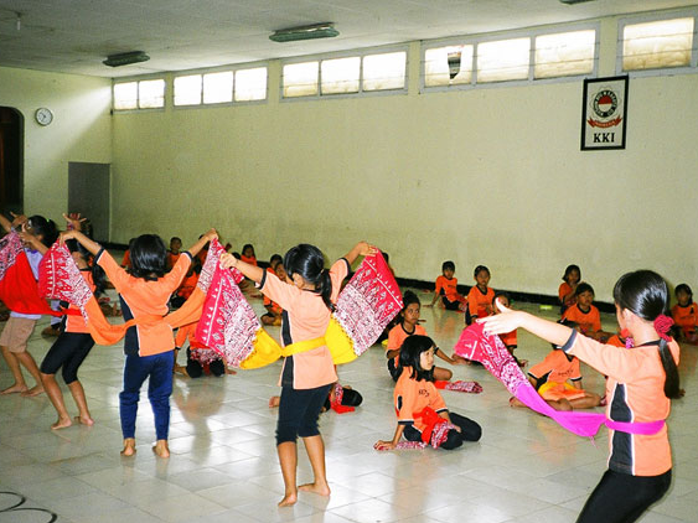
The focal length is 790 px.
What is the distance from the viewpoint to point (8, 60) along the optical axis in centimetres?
1811

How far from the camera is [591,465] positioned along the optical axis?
5.32 m

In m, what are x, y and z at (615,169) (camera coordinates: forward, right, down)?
(11.77, 4.06, -1.41)

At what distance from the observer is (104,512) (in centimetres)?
442

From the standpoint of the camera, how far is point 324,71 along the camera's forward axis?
16.1m

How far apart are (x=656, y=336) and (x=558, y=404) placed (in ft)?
13.0

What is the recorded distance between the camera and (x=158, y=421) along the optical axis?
17.7 ft

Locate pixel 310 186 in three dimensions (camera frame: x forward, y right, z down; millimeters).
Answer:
(16461, -798, -1568)

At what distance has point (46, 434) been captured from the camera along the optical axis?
5.88m

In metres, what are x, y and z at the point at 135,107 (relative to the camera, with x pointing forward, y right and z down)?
(20.70, -5.54, -4.02)

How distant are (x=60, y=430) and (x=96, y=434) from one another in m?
0.28

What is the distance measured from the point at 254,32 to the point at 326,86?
249 centimetres

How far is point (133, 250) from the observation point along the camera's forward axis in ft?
17.0

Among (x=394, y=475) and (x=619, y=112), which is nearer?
(x=394, y=475)

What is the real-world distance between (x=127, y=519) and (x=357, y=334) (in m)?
1.72

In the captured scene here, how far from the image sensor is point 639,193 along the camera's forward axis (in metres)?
11.5

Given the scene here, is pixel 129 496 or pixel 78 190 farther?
pixel 78 190

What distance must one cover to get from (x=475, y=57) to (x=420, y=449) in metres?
9.34

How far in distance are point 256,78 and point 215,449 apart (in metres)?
13.2

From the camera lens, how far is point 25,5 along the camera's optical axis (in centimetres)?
1220

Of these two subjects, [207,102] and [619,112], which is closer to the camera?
[619,112]

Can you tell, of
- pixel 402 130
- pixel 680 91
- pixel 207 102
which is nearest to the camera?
pixel 680 91

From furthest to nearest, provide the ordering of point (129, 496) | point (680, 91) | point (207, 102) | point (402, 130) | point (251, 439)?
point (207, 102) → point (402, 130) → point (680, 91) → point (251, 439) → point (129, 496)
